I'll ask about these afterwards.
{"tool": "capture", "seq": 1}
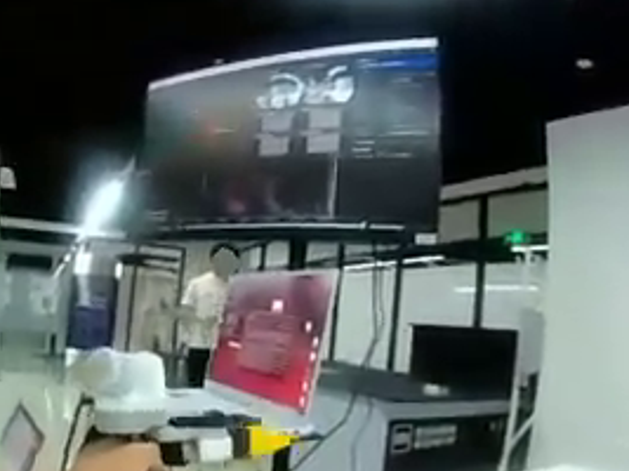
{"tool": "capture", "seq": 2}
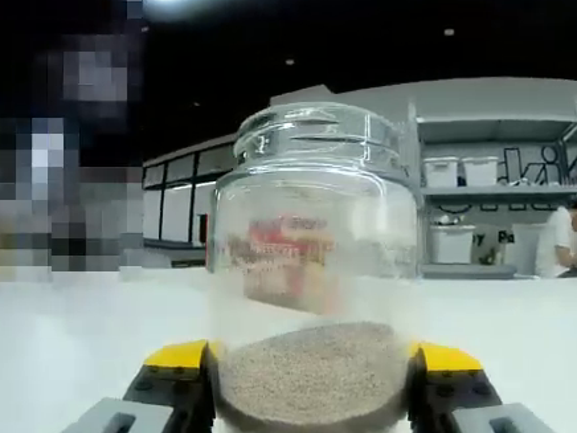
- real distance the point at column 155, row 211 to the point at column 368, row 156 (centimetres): 571
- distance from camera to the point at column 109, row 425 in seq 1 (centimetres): 37
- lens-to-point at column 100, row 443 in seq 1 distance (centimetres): 39
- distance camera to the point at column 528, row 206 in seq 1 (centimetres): 381
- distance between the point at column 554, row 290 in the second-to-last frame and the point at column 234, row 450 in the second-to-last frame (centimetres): 281
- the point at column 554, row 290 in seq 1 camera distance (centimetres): 278
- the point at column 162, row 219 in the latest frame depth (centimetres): 504
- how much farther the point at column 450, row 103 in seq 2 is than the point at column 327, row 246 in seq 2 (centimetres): 222
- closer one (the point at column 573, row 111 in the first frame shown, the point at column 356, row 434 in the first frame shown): point at column 356, row 434 in the first frame shown
